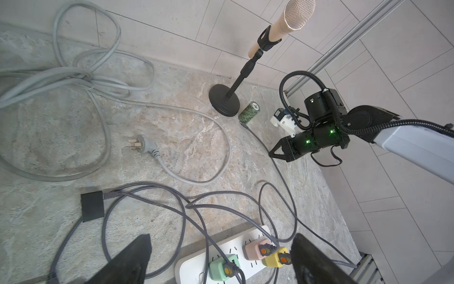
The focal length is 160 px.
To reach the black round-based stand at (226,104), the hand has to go right.
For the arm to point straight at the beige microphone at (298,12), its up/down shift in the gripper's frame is 16 centimeters up.
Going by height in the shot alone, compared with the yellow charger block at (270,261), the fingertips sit higher.
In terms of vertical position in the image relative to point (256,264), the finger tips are further up.
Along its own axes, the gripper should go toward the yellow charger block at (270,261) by 10 centimeters to the right and 25 centimeters down.
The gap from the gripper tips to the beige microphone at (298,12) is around 36 centimeters.
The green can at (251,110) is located 44 centimeters from the end effector's fingertips.
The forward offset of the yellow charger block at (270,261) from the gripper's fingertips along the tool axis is 13 centimeters.
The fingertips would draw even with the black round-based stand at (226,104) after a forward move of 45 centimeters.
